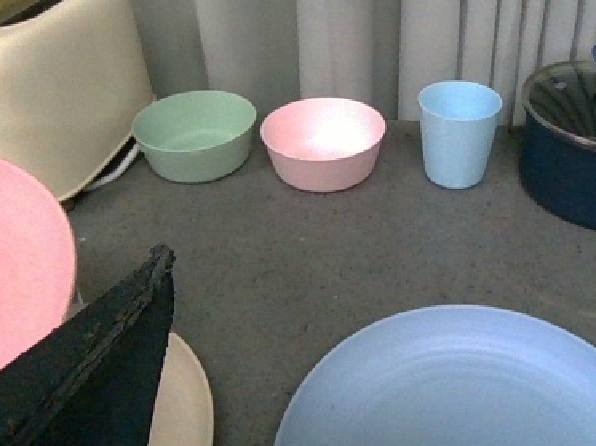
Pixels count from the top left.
<question>Determine the vertical component, in the gripper camera image, of the light blue plate located at 454,406's offset from the gripper's pointing line. Tell me briefly.</question>
<answer>The light blue plate located at 454,406 is 0.270 metres down.</answer>
<question>What's the lateral misalignment of the light blue plate located at 454,406 relative to the jaws? Tell me briefly.</question>
<answer>Maybe 0.038 metres to the right.</answer>
<question>How far forward of the tool tip is the light blue plate located at 454,406, along the tool axis? Tell me briefly.</question>
<answer>About 0.178 metres along the axis.</answer>
